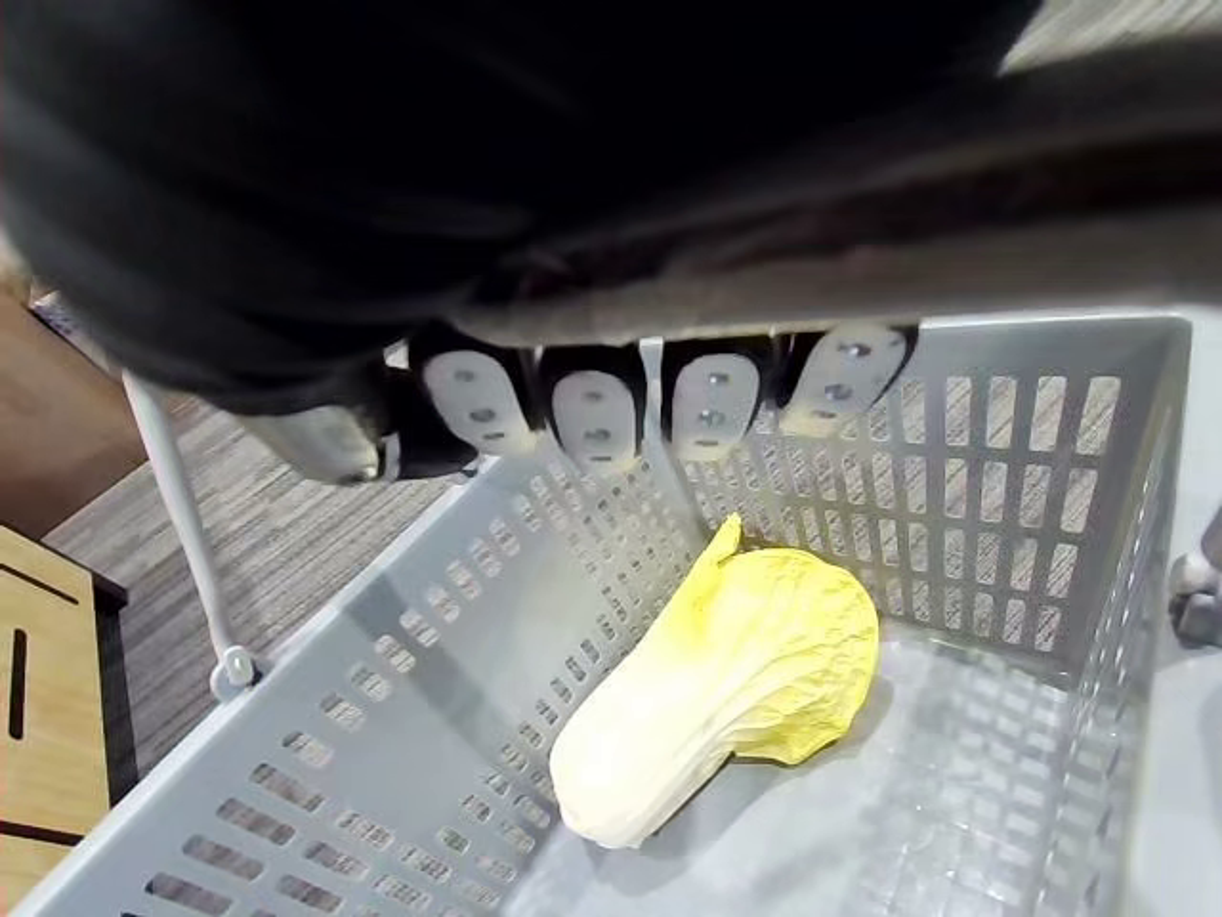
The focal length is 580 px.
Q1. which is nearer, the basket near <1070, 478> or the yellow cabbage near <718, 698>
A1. The basket.

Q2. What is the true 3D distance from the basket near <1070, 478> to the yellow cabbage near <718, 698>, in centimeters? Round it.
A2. 16 centimetres.

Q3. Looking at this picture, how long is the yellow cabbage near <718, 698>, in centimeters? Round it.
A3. 17 centimetres.

